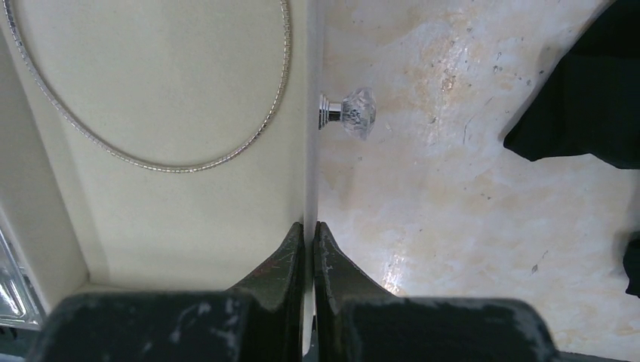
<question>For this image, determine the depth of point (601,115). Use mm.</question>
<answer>157</answer>
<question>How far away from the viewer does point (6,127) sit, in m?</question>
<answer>0.134</answer>
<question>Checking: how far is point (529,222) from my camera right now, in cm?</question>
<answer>22.5</answer>
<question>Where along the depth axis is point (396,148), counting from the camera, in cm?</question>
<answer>21.0</answer>
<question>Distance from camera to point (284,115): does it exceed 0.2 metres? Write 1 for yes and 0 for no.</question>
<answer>0</answer>
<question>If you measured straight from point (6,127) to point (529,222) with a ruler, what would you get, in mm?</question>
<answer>295</answer>
